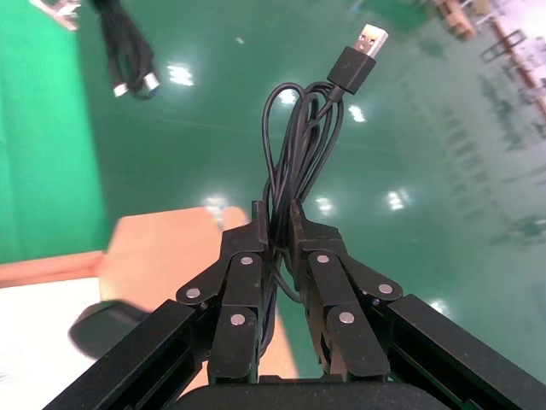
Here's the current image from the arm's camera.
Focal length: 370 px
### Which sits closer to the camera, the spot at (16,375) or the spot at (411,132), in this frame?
The spot at (16,375)

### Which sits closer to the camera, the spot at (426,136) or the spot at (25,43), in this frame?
The spot at (25,43)

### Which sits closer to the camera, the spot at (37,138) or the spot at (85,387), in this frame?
The spot at (85,387)

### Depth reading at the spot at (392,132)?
109.2 cm

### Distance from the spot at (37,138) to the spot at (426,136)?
107.9 cm

